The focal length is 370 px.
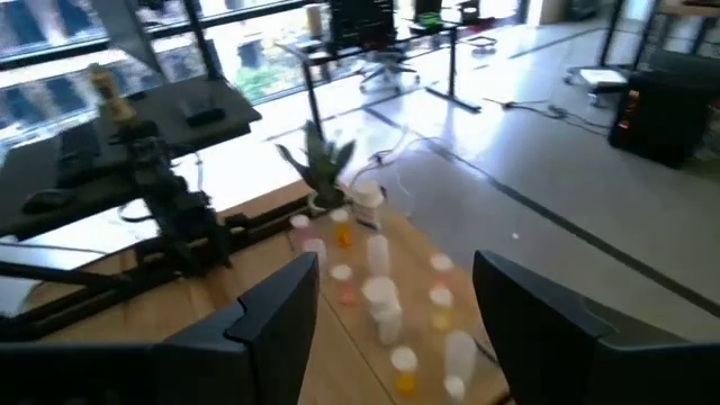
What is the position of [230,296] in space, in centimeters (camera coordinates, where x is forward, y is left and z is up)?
(75.0, 28.3, -19.4)

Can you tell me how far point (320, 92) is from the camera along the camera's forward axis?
3.954 metres

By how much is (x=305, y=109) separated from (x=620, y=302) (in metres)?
3.071

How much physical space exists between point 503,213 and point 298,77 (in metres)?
2.753

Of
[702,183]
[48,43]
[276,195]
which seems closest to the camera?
[276,195]

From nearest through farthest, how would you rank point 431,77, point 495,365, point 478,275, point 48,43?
1. point 478,275
2. point 495,365
3. point 48,43
4. point 431,77

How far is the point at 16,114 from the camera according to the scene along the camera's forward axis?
2.766 meters

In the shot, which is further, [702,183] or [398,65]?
[398,65]

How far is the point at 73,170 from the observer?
1073 millimetres

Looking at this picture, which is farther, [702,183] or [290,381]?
[702,183]

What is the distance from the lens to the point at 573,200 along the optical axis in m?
2.182

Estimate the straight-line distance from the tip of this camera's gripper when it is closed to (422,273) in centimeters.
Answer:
45.7

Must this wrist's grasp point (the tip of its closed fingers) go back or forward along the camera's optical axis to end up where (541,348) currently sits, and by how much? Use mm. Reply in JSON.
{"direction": "back", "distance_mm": 37}

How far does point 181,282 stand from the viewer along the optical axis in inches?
31.25

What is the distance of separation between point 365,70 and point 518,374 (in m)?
4.271

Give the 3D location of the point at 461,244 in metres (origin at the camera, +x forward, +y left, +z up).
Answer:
(1.976, -0.512, -0.227)

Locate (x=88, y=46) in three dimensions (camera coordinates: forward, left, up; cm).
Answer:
(273.3, 211.7, 118.3)

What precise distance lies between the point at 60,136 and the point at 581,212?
2.497 metres

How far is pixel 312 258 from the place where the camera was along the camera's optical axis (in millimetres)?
99

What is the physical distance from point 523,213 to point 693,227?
0.848 meters

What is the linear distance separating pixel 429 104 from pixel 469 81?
648 mm

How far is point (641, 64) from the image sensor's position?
264.8cm

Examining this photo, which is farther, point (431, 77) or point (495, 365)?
point (431, 77)

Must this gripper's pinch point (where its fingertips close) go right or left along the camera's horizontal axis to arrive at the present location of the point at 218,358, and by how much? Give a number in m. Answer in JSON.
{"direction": "left", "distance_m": 0.030}

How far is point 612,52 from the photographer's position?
372.5 cm

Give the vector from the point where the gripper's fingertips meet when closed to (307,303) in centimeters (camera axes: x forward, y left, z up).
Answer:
(-1.9, 2.5, -0.6)

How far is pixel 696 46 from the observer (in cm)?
249.0
